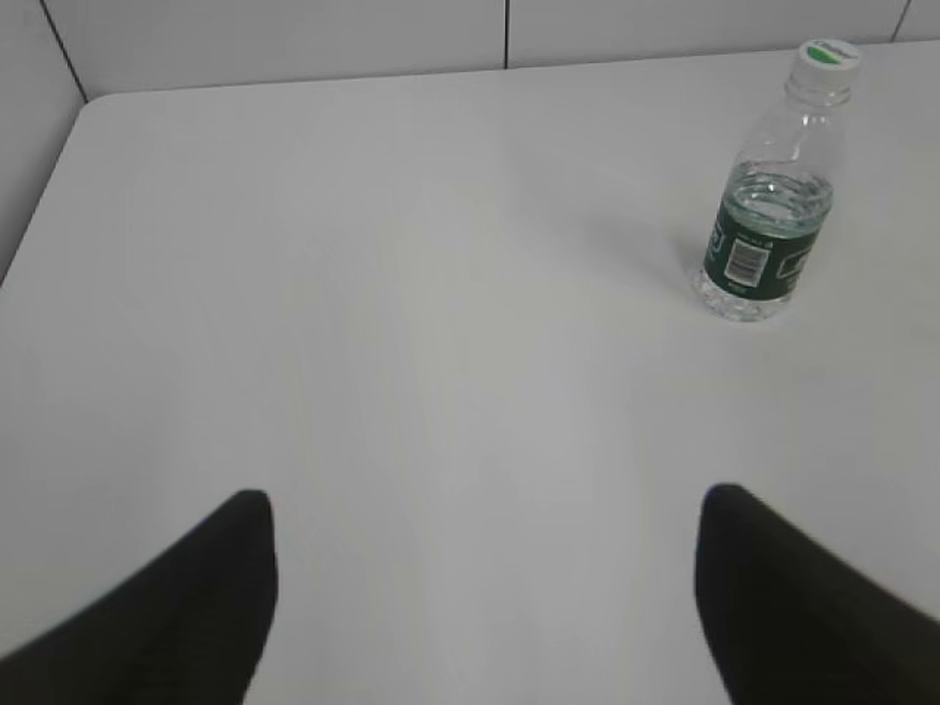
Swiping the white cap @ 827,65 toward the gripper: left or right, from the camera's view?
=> left
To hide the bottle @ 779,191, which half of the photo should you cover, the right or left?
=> right
